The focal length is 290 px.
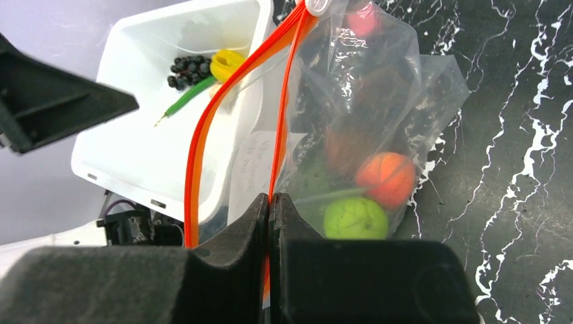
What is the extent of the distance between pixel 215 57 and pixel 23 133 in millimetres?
386

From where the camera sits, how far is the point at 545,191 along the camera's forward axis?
297mm

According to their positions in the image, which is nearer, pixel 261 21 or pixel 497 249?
pixel 497 249

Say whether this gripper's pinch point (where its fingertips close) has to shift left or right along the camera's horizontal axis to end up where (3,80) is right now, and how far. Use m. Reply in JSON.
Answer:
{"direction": "left", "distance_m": 0.174}

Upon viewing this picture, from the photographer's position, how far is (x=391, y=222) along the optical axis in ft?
1.18

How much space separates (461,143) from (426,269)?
369 mm

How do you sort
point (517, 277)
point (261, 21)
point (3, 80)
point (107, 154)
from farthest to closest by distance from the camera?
point (107, 154), point (261, 21), point (517, 277), point (3, 80)

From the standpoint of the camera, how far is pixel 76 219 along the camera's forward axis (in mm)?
712

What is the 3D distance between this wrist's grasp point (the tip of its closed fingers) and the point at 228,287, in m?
0.10

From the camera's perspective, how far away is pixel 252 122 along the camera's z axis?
37.6 centimetres

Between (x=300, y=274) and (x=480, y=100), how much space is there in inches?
15.46

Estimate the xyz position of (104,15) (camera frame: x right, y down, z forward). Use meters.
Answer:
(-0.376, -0.309, 0.597)

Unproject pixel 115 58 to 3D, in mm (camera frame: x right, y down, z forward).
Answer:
(-348, -217, 590)

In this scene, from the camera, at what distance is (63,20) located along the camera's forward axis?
1.817 feet

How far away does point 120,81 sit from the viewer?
607 mm

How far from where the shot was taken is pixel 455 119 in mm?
355

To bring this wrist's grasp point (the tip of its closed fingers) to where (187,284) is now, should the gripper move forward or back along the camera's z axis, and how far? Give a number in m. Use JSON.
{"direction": "back", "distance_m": 0.110}

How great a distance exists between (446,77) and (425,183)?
0.446 ft

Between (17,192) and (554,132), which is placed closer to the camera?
(554,132)

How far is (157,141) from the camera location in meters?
0.67

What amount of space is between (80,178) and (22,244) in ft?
1.08

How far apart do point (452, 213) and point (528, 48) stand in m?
0.21

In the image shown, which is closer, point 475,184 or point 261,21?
point 475,184

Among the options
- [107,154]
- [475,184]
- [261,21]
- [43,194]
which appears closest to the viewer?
[475,184]

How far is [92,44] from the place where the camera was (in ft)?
1.97

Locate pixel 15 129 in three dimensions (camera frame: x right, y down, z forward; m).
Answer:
(-0.175, -0.023, 0.187)

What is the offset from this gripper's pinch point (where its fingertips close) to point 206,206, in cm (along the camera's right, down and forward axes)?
(-8.6, 3.2, 19.4)
